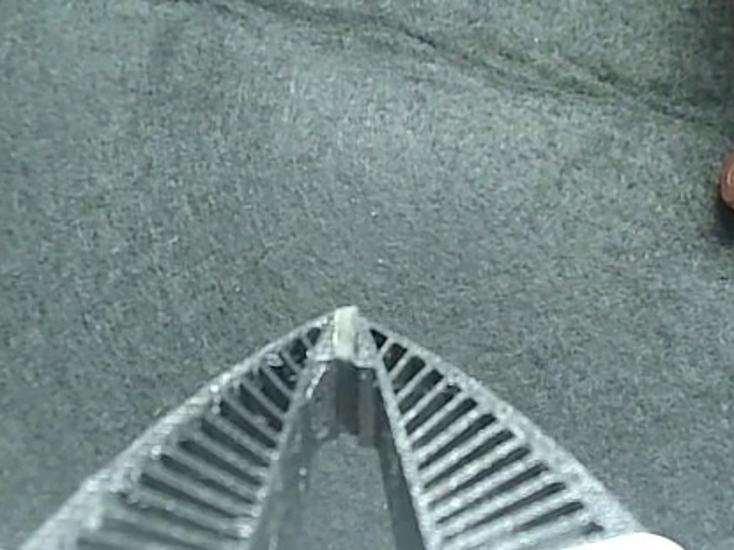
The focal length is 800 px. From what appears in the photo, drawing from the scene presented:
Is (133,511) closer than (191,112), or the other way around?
(133,511)

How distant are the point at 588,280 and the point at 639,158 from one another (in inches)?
1.23

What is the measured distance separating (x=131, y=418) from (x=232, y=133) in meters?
0.059

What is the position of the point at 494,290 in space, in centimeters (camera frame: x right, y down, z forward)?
(2.6, 0.3, 16.5)

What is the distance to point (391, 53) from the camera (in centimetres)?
17.4

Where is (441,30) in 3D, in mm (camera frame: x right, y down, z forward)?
(17, -55, 176)

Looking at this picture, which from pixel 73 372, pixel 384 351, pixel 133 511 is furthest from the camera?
pixel 73 372

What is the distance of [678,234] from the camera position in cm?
17.0

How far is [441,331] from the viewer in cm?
16.2

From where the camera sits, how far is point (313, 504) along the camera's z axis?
15.5 centimetres

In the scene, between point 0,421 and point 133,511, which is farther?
point 0,421

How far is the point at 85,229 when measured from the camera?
6.37 inches

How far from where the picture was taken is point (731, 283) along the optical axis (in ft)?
0.552

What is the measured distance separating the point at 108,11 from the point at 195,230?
0.173 feet

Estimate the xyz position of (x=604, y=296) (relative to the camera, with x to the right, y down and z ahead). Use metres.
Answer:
(0.049, 0.004, 0.166)

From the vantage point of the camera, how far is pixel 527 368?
0.531 feet

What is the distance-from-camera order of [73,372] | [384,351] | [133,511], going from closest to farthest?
[133,511]
[384,351]
[73,372]

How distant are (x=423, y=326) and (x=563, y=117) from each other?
5.7cm

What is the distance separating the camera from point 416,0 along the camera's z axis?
0.581 ft

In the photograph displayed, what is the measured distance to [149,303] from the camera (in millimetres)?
160

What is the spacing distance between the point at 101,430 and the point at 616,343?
0.331 feet

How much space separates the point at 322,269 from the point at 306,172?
21 millimetres
